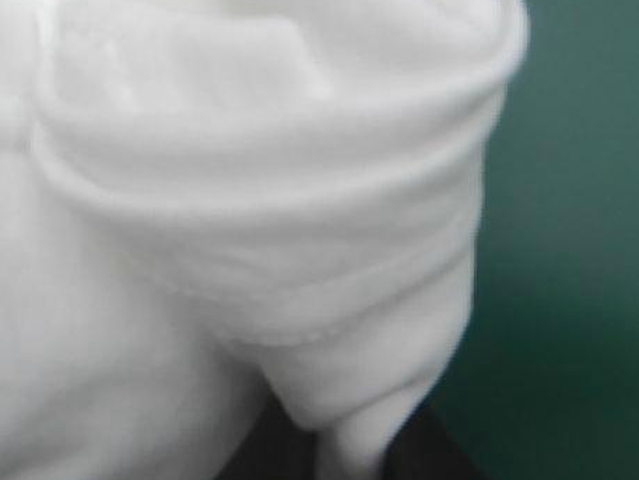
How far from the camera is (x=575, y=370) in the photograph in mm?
131

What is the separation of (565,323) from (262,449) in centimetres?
6.7

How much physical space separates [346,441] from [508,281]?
5.0 cm

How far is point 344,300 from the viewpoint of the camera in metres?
0.09

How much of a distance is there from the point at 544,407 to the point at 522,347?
1.3 cm

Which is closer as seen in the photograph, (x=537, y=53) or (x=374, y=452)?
(x=374, y=452)

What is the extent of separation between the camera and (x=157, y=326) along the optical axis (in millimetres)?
118

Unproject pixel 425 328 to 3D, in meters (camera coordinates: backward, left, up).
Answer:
(-0.096, -0.015, -0.012)

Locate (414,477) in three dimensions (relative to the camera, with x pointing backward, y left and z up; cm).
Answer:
(-8.4, -1.2, -2.9)

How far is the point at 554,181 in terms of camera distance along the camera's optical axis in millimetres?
124

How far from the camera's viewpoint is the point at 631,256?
0.413 ft

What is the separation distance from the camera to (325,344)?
0.307 ft

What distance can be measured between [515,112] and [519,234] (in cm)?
2.2

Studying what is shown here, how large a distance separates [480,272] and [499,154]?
0.02 meters

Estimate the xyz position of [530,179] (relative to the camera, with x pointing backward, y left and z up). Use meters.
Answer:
(-0.125, -0.038, 0.011)

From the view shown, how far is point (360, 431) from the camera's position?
0.312ft

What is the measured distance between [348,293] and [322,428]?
0.069 feet

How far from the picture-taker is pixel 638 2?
4.63 inches

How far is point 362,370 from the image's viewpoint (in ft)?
0.31

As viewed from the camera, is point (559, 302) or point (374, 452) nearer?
point (374, 452)

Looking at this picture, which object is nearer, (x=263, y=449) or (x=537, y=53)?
(x=263, y=449)
